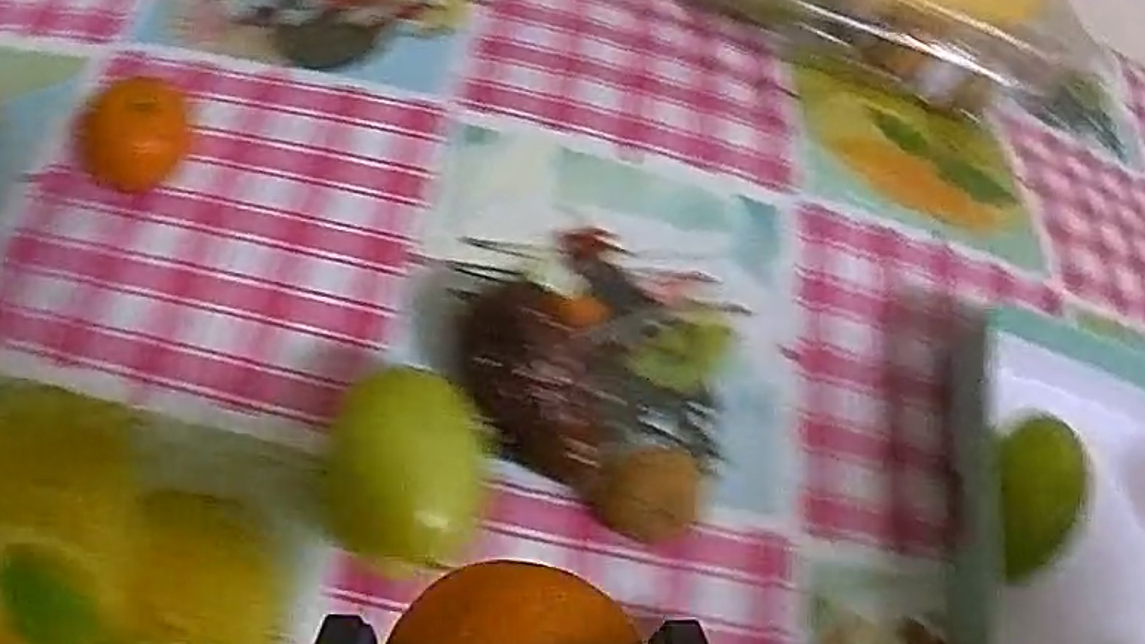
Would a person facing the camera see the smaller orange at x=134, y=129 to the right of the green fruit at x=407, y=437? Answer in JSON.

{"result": "yes"}

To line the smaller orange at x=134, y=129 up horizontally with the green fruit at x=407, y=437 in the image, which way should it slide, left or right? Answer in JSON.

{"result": "right"}

